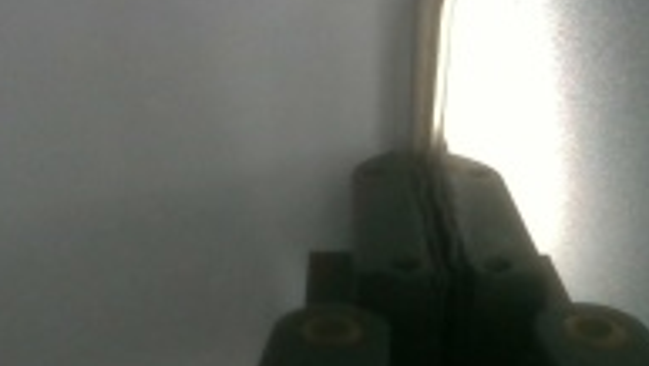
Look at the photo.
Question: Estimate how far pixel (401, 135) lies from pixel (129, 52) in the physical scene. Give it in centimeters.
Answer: 4.2

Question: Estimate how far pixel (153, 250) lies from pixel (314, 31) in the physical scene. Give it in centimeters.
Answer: 4.2

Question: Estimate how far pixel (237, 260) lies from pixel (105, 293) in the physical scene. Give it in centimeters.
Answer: 2.1

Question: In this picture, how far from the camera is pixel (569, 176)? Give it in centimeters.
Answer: 11.7

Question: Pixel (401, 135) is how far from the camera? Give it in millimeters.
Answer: 112

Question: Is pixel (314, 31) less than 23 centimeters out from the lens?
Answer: Yes

